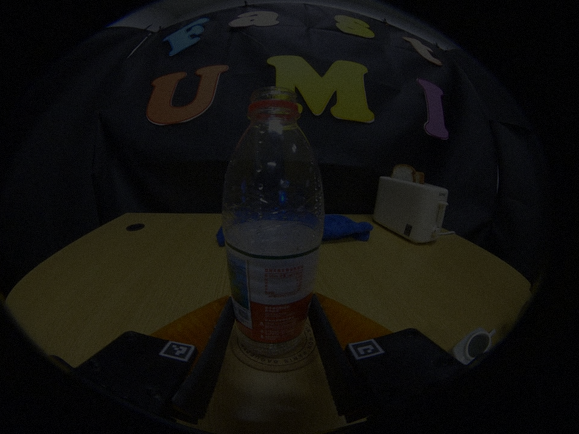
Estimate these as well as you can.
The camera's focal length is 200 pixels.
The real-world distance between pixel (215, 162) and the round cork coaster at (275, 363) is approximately 52 centimeters.
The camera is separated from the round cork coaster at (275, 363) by 11 centimeters.
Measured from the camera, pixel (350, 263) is 30 centimeters away.
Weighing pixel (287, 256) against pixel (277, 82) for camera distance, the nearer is pixel (287, 256).
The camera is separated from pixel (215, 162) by 48 centimeters.
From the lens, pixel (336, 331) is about 9 centimeters away.
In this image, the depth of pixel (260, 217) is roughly 9 centimeters.
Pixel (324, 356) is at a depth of 8 centimeters.
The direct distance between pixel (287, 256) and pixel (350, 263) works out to 23 centimeters.
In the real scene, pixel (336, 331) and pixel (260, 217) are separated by 8 centimeters, point to point.
